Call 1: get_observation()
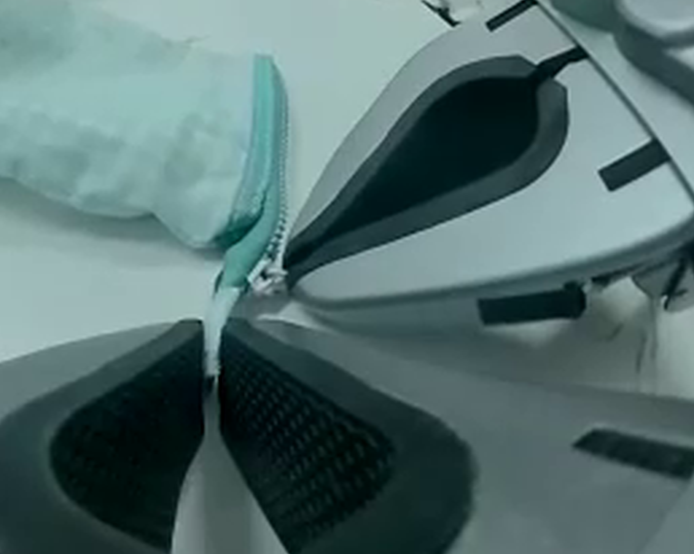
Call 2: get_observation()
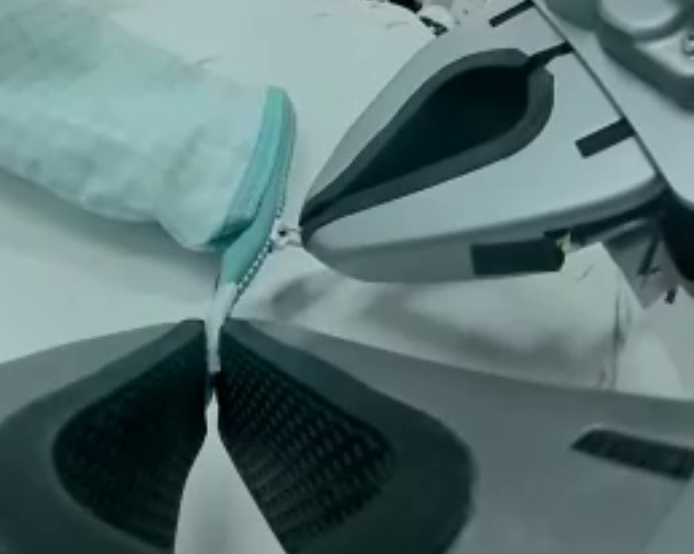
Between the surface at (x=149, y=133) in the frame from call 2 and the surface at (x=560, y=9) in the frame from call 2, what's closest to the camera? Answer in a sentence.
Between the surface at (x=149, y=133) in the frame from call 2 and the surface at (x=560, y=9) in the frame from call 2, the one more in the foreground is the surface at (x=560, y=9) in the frame from call 2.
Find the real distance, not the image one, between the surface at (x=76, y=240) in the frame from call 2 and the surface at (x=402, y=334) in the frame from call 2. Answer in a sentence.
distance from the surface at (x=76, y=240) in the frame from call 2 to the surface at (x=402, y=334) in the frame from call 2 is roughly 0.134 m
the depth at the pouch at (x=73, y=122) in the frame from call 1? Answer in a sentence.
Measured from the camera, the pouch at (x=73, y=122) in the frame from call 1 is 0.109 m away.
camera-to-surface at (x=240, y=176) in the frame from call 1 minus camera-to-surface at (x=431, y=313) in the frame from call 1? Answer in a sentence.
The difference in camera distance, the surface at (x=240, y=176) in the frame from call 1 minus the surface at (x=431, y=313) in the frame from call 1, is 0.035 m.
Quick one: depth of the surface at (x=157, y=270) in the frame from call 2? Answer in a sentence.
The range from the camera to the surface at (x=157, y=270) in the frame from call 2 is 0.148 m.
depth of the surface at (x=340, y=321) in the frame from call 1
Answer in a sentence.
The surface at (x=340, y=321) in the frame from call 1 is at a depth of 0.121 m.
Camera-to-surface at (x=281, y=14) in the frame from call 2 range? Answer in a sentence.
The depth of the surface at (x=281, y=14) in the frame from call 2 is 0.339 m.
